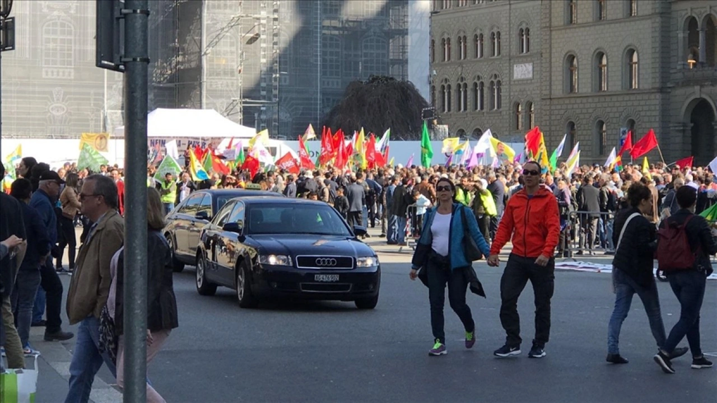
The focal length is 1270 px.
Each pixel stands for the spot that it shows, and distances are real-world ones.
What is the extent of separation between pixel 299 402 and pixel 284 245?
6.19 metres

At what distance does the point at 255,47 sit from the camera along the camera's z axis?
59.4 meters

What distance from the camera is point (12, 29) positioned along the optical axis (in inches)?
425

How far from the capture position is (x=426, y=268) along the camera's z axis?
12.0 m

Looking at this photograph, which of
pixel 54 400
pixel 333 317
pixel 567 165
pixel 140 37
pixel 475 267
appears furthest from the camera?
pixel 567 165

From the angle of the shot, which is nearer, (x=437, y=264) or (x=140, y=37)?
(x=140, y=37)

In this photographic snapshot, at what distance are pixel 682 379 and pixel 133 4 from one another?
6.71 metres

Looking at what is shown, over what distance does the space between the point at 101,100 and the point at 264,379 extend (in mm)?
48878

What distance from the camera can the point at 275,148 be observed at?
46219 mm

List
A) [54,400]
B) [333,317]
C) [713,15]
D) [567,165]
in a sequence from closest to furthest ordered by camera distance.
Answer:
[54,400] → [333,317] → [567,165] → [713,15]

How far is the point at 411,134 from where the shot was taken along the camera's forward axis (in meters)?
76.2

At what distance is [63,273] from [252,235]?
20.5 feet

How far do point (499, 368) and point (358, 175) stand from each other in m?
22.3

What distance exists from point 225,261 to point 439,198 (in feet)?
16.3

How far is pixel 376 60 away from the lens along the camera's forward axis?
6362 cm

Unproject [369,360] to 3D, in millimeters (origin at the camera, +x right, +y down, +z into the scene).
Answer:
(103, 1428, 11398)

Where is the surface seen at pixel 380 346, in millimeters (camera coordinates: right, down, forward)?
(215, 1410, 12297)

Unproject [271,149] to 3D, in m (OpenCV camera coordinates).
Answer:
(-3.17, -1.91, 46.16)

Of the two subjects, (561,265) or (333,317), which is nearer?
(333,317)

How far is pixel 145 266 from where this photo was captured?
5.40 meters

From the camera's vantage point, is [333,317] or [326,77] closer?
[333,317]

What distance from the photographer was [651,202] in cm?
1157

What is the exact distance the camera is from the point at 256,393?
9.65 m
